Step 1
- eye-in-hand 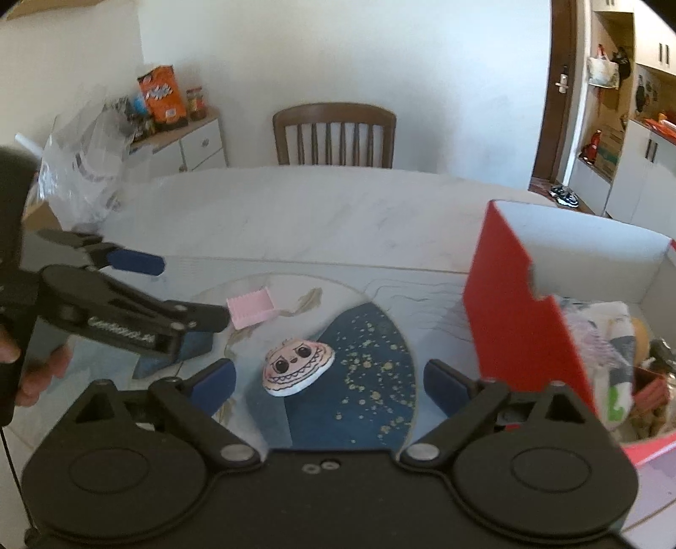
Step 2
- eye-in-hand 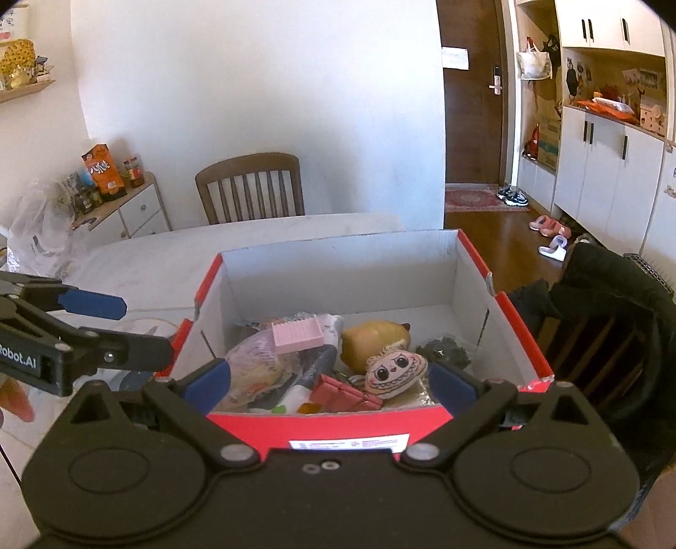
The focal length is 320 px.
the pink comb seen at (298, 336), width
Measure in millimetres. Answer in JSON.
{"result_mm": 45}
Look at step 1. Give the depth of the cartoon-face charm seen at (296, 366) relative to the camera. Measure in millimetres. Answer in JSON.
{"result_mm": 211}
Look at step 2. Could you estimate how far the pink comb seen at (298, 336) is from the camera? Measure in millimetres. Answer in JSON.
{"result_mm": 277}
